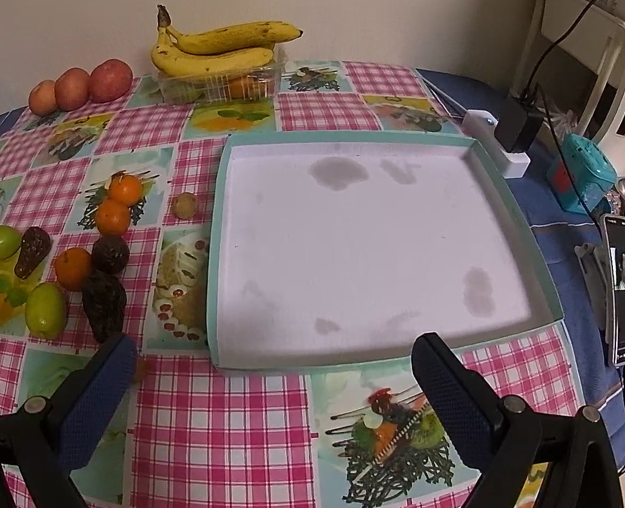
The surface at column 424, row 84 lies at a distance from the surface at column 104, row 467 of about 65.3 centimetres.
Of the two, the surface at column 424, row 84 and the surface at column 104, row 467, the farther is the surface at column 424, row 84.
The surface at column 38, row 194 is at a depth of 29.9 centimetres.
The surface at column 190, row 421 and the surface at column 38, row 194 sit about 34.6 centimetres from each other.
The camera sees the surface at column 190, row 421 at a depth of 19.1 centimetres.
